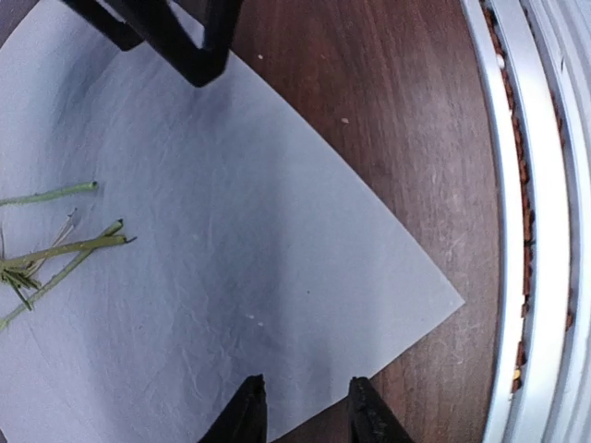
In the comparison between the spot at pixel [211, 85] and the spot at pixel [211, 72], the closer to the camera is the spot at pixel [211, 72].
The spot at pixel [246, 386] lies at roughly 84 millimeters from the camera.
The distance from the camera to the spot at pixel [449, 163] comes out to 134 millimeters.
Looking through the camera, the spot at pixel [235, 135] is about 156 millimeters away.
The photo places the spot at pixel [138, 378] at a depth of 166 millimeters.
The depth of the spot at pixel [79, 228] is 180 millimeters.
